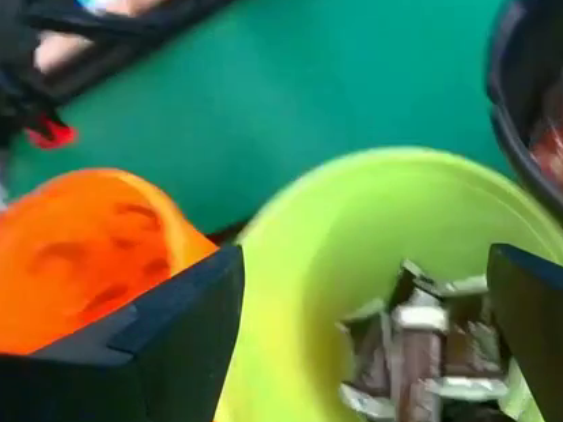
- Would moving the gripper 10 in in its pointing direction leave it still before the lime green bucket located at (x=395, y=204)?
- nope
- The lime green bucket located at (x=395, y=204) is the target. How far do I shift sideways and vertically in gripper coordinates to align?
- right 2.1 cm / down 2.9 cm
